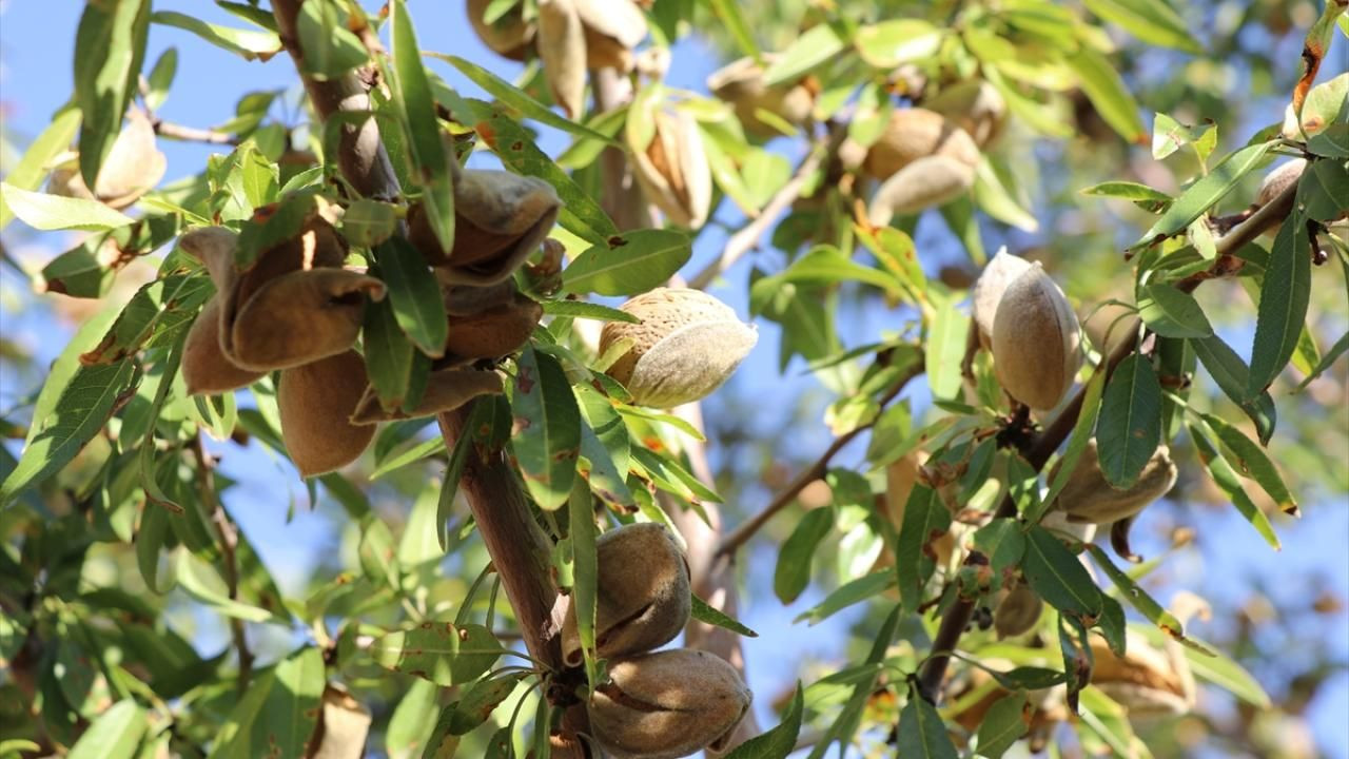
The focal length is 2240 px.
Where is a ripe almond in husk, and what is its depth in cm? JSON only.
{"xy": [678, 346], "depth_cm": 54.4}
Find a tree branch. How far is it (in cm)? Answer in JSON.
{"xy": [1069, 419], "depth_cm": 59.4}
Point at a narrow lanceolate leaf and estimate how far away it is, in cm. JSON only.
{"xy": [1282, 304], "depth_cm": 52.7}
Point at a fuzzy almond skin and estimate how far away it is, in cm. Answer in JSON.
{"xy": [1035, 341], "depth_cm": 57.4}
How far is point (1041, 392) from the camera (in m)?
0.58
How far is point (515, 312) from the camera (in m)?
0.47
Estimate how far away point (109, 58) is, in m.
0.46
